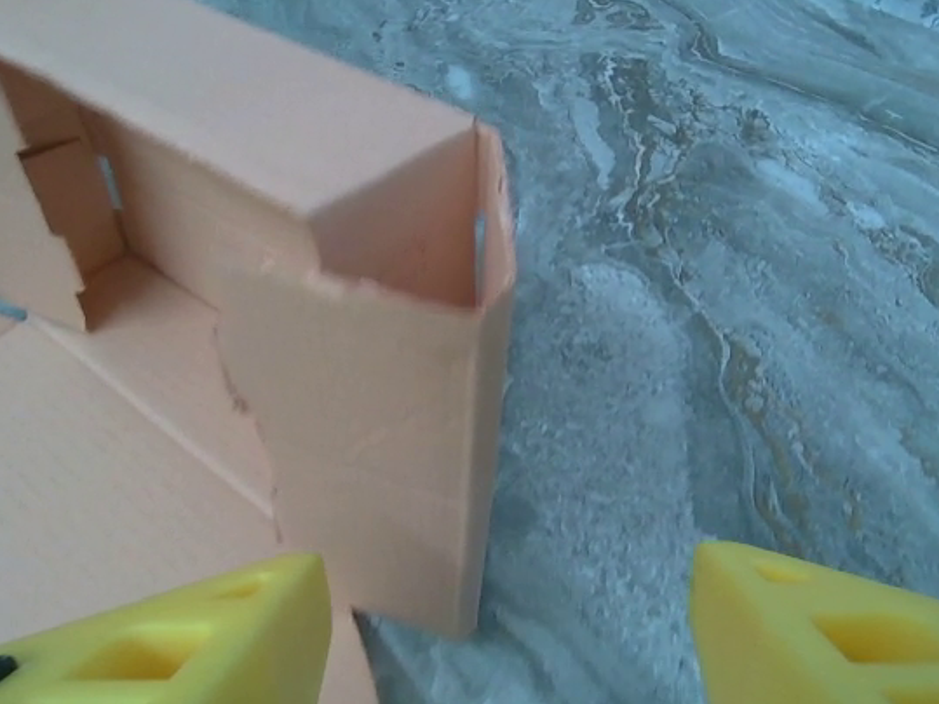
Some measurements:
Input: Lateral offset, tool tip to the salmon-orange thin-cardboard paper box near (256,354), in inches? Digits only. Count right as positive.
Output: -1.5
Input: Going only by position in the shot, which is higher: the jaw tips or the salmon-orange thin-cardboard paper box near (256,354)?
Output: the salmon-orange thin-cardboard paper box near (256,354)
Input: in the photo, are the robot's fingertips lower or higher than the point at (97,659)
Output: higher
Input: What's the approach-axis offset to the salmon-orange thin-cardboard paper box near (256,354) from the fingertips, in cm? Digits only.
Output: 2.2
